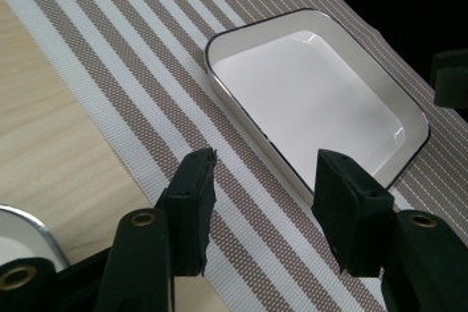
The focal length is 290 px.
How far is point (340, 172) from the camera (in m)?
0.085
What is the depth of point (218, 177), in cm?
16.9
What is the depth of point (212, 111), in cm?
18.8
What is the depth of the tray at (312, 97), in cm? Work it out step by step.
True span ≈ 15.9 cm
Edges: (254, 24), (388, 185)
Apparent span = √((388 − 254)² + (185 − 24)²) = 209 px
Distance from the camera = focal length × true span / apparent span = 290 × 15.9 / 209 = 22.1 cm
